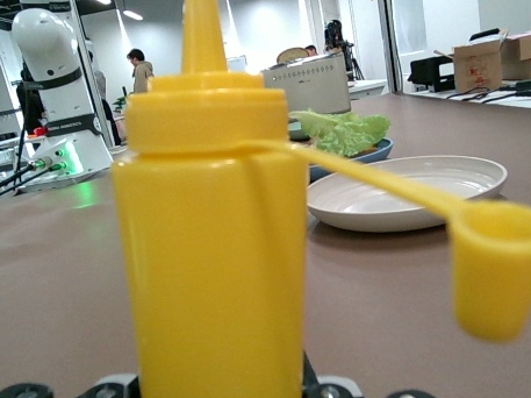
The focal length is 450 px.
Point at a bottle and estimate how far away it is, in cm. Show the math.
Position in the image: (213, 215)
Edges: (117, 208), (305, 208)
Span in pixels = 305 - 117 = 188 px
Real span ≈ 3.9 cm
Distance from the camera = focal length * real span / span in pixels = 450 * 3.9 / 188 = 9.3 cm
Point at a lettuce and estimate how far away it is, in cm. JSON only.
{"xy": [344, 134], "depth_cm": 67.7}
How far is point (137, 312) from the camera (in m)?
0.097
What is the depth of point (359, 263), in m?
0.348
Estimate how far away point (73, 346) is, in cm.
30.6
